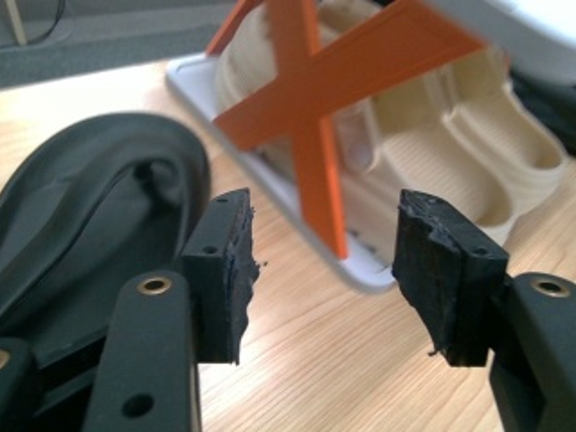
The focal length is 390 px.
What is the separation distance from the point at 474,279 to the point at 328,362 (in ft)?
0.519

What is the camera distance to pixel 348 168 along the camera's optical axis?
0.239m

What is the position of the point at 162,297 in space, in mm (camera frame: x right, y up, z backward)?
(-22, -15, -69)

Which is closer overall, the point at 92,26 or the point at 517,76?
the point at 517,76

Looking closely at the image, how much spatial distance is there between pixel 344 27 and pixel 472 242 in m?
0.154

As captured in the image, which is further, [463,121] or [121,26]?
[121,26]

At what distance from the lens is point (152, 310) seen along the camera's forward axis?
66 mm

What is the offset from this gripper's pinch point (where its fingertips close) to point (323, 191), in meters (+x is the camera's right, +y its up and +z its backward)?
(0.011, 0.017, -0.121)

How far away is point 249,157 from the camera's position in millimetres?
284

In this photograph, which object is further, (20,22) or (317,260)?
(20,22)

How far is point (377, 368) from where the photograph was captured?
0.222 meters

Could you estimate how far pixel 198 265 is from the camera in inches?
2.99

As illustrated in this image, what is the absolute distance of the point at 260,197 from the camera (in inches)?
11.01

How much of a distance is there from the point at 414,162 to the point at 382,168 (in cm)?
5.6

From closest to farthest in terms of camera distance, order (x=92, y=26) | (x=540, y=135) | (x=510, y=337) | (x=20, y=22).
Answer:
(x=510, y=337), (x=540, y=135), (x=20, y=22), (x=92, y=26)

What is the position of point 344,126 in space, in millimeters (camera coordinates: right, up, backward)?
(34, 53, -233)

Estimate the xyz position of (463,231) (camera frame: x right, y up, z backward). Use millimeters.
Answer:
(38, -3, -84)

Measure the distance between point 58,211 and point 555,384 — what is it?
0.199 metres

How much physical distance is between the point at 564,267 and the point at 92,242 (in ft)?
1.130

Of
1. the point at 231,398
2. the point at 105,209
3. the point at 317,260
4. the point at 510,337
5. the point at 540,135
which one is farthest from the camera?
the point at 540,135

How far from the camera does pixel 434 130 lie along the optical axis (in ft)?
0.895

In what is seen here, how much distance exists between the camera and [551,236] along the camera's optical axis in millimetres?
333

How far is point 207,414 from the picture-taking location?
0.611 feet

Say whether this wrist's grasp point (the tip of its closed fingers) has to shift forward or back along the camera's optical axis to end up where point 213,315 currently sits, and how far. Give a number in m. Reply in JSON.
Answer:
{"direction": "back", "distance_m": 0.033}

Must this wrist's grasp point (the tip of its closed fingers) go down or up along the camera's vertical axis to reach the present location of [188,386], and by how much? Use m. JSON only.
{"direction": "down", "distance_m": 0.020}

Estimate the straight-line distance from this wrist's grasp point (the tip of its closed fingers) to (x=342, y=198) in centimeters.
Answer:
14.4

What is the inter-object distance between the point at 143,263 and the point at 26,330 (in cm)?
5.9
